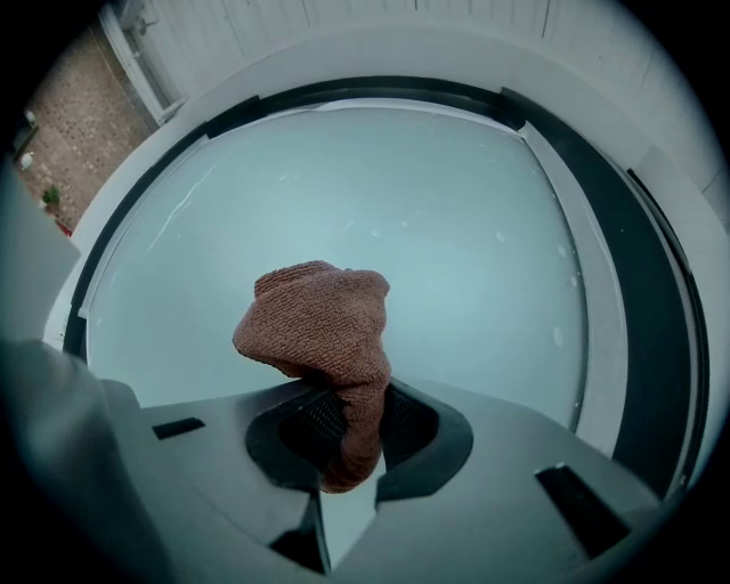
Estimate the camera's range to the spot at (332, 171).
[A] 1.031 metres
[B] 0.487 metres
[C] 0.230 metres
[D] 2.183 metres
[C] 0.230 metres
What distance separates the spot at (349, 170) from the camera?
[A] 0.227 metres
[B] 0.414 metres
[C] 1.380 metres
[D] 0.756 metres
[A] 0.227 metres
Okay, the spot at (422, 380) versus the cloth seen at (319, 332): which one's closer to the camera?
[A] the cloth seen at (319, 332)
[B] the spot at (422, 380)
[A] the cloth seen at (319, 332)
Estimate how far the cloth seen at (319, 332) lies from the spot at (349, 170) in the physical scene.
[A] 0.252 metres
[B] 0.541 metres
[A] 0.252 metres
If you measured straight from the spot at (510, 368) to the spot at (415, 218) with a ruler, what would you get?
[A] 0.347 metres
[B] 0.241 metres
[C] 0.167 metres
[D] 0.499 metres
[C] 0.167 metres
Nearer to camera: the spot at (510, 368), or the spot at (415, 218)?
[A] the spot at (415, 218)
[B] the spot at (510, 368)
[B] the spot at (510, 368)
What distance is the spot at (368, 318) from the camera at?
[A] 0.076 metres
[B] 0.148 metres
[A] 0.076 metres
How far off is the spot at (519, 237) from whoever took this picture?
[A] 0.071 metres
[B] 0.325 metres
[C] 0.152 metres
[C] 0.152 metres
